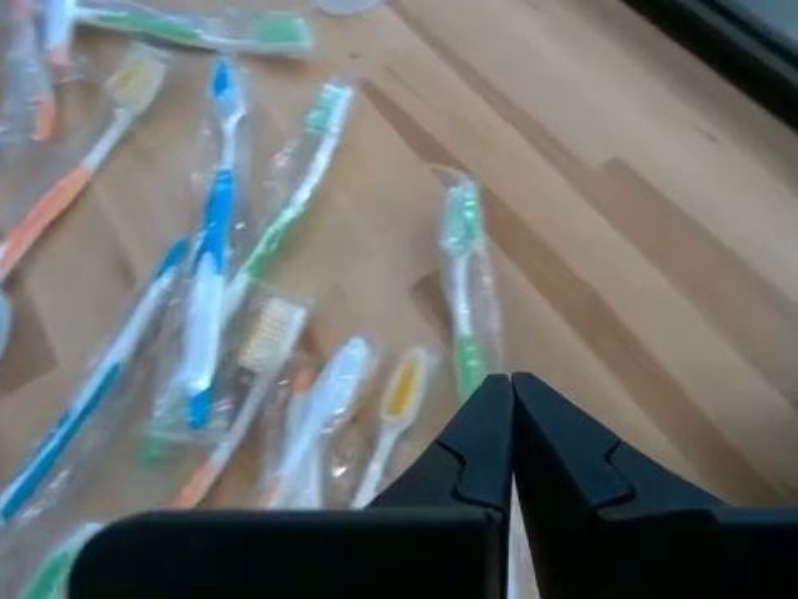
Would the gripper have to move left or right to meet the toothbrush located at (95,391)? Left.
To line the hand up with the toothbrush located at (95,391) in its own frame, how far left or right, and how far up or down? Left 0.153 m / down 0.050 m.
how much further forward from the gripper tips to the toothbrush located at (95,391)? 0.083 m.
